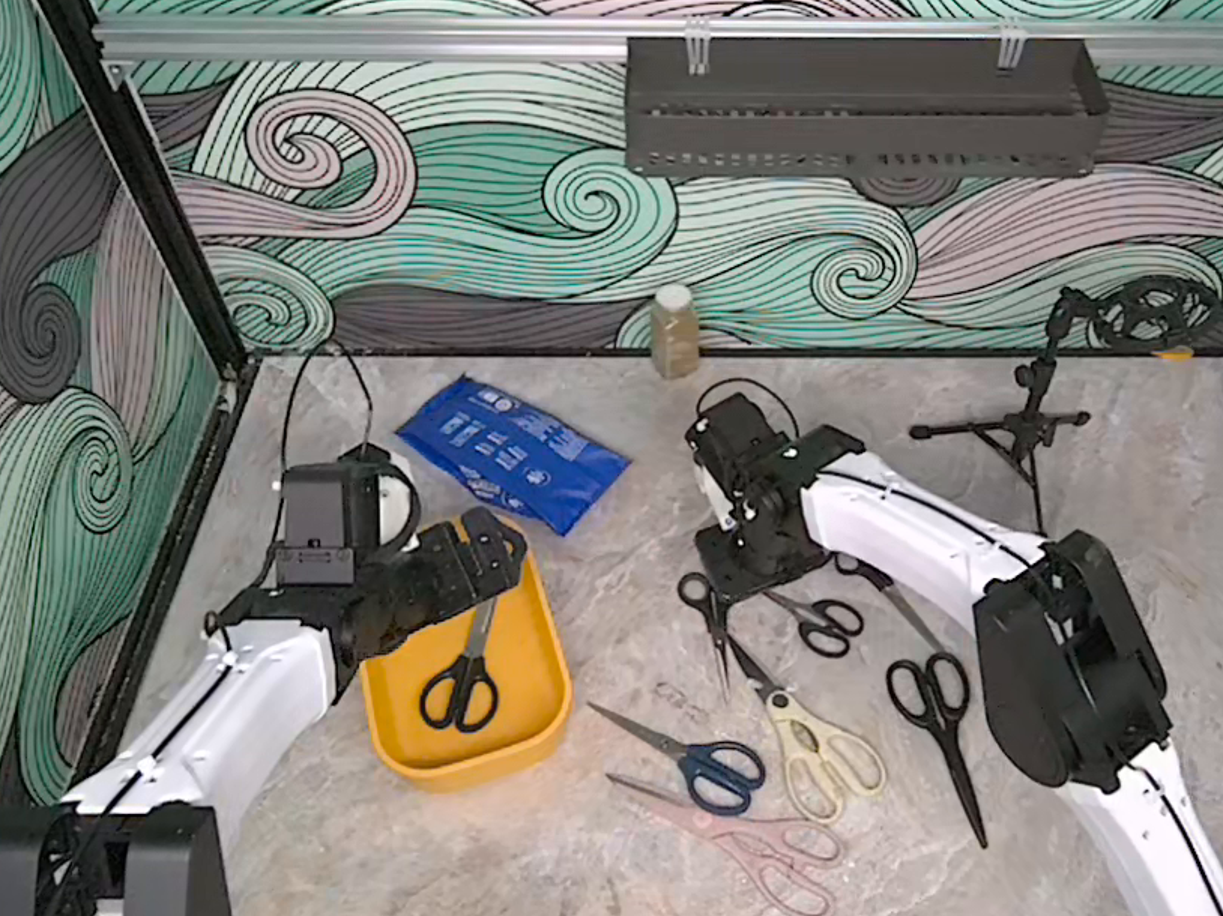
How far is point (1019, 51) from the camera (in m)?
0.95
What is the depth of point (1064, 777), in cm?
62.2
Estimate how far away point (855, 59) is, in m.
0.97
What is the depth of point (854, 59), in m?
0.97
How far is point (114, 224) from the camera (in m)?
1.05
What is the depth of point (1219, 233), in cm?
116.5
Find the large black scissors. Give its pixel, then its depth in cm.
(915, 690), 96.9 cm
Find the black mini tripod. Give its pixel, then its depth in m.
(1025, 430), 1.076 m
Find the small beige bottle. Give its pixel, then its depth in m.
(673, 326), 1.157 m
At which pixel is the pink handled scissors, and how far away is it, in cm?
(786, 856), 87.1 cm
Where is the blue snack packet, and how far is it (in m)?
(516, 457), 1.106 m
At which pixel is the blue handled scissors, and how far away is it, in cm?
(720, 775), 91.2 cm
